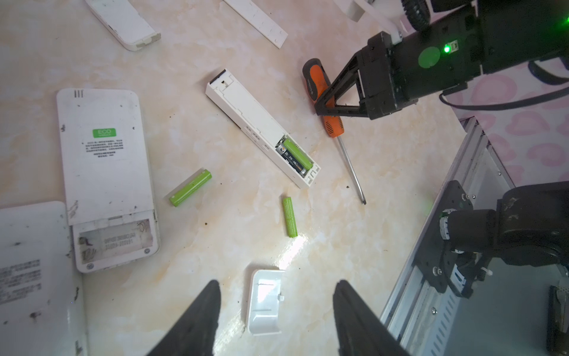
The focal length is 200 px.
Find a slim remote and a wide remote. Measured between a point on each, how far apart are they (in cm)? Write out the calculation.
Slim remote: at (246, 114), depth ≈ 21.4 cm
Wide remote: at (105, 172), depth ≈ 15.9 cm
Offset in the image plane ≈ 12.1 cm
Depth offset = 21.4 - 15.9 = 5.5 cm
Total distance = sqrt(offset in the image plane^2 + depth offset^2) = sqrt(12.1^2 + 5.5^2) = 13.3 cm
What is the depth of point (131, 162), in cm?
16.8
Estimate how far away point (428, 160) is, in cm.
38.2
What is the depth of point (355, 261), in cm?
26.7
